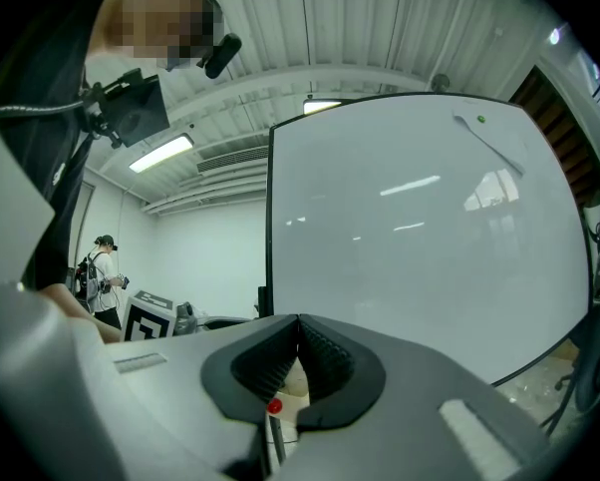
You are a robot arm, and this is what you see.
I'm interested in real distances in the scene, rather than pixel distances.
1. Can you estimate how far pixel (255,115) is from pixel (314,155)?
1.59 metres
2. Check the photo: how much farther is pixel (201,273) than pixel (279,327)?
2.33 metres
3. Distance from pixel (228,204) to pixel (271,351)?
2.96 metres
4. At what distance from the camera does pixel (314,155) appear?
0.39 metres
